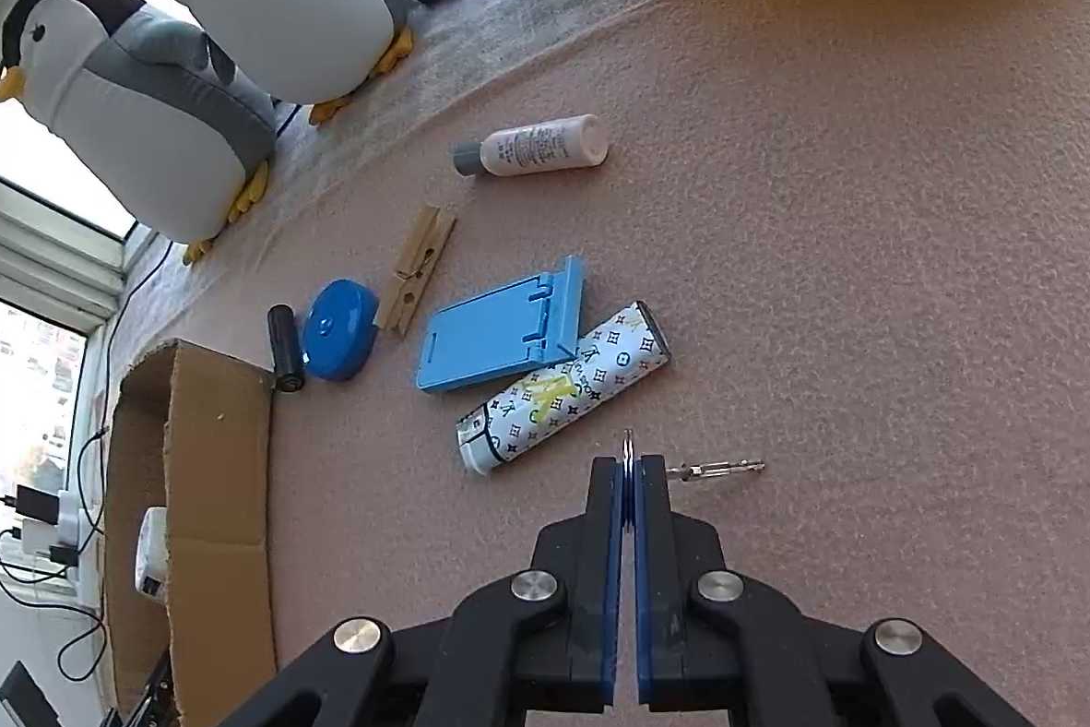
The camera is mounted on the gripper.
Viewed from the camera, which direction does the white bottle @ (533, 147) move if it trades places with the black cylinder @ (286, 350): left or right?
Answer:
left
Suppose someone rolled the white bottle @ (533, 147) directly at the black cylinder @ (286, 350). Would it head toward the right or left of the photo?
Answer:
left
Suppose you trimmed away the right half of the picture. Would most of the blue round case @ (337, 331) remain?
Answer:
yes
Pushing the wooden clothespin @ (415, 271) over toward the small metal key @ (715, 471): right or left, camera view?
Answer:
right
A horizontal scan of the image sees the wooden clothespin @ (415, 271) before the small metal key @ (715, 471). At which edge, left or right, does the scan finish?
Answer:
right
